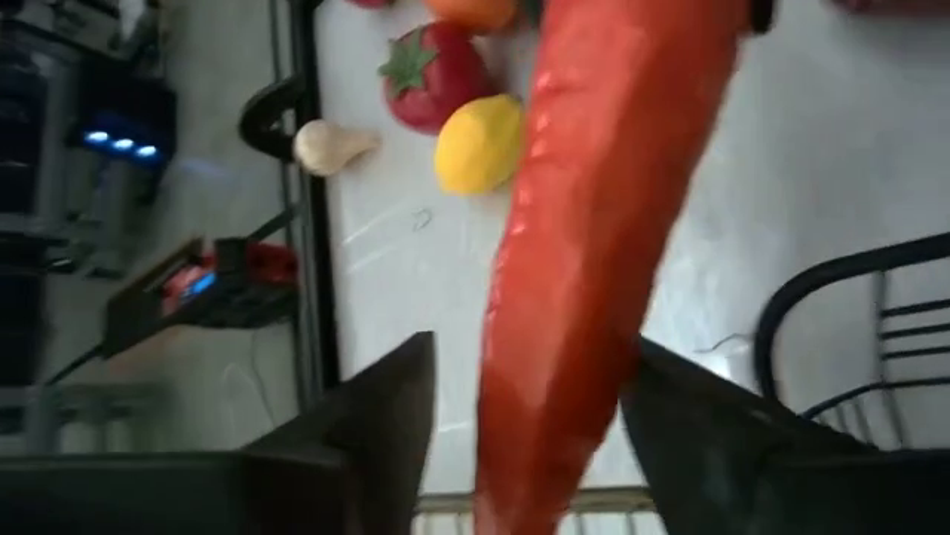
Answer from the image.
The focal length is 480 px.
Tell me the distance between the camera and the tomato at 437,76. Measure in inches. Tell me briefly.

Roughly 11.6 in.

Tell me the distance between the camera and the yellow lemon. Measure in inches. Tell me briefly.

Roughly 11.2 in.

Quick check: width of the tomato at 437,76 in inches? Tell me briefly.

Probably around 2.6 in.

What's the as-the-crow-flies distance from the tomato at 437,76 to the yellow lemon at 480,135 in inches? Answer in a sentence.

It's about 1.9 in.

